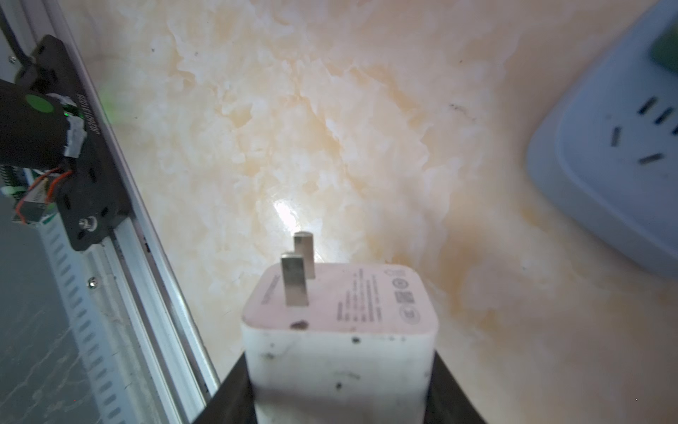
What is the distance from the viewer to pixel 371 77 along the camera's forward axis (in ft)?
0.503

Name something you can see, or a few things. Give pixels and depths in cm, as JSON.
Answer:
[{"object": "white square plug", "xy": [341, 315], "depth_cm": 6.3}]

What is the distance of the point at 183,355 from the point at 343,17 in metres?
0.264

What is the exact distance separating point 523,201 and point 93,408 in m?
0.370

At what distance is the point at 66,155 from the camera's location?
0.208 m

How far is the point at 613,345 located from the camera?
0.381ft

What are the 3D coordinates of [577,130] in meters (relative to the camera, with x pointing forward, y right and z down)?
(0.098, 0.099, -0.032)

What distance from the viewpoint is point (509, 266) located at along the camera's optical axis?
0.424 ft

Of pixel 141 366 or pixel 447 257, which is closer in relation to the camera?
pixel 447 257

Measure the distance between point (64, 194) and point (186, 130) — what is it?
136mm

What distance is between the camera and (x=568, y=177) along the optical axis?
0.100 meters

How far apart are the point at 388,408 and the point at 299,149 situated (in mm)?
143

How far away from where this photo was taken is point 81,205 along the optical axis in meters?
0.210

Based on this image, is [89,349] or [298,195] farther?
[89,349]

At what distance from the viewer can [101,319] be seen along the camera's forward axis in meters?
0.211

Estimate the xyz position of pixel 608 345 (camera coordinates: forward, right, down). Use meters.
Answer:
(0.117, 0.134, 0.061)

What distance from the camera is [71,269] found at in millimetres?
224

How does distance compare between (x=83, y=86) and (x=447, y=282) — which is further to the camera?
(x=83, y=86)
